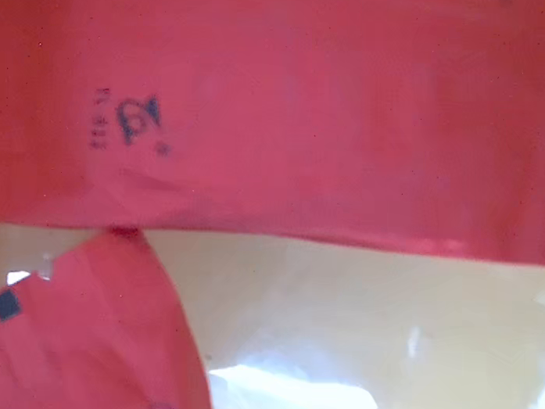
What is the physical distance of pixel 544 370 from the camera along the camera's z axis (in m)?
0.14

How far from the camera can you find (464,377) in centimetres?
13.2

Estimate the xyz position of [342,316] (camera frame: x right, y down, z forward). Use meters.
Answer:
(0.013, 0.023, 0.123)

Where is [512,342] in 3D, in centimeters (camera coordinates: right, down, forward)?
(4.7, 2.8, 13.2)

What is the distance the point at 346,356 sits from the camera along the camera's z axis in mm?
125

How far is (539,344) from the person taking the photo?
0.437 ft

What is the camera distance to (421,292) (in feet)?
0.41

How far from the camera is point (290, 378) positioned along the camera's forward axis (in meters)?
0.12

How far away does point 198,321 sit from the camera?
0.379 ft

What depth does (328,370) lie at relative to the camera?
0.411 feet

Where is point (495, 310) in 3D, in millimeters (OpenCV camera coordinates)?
(43, 21, 128)

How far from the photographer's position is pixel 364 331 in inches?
4.90
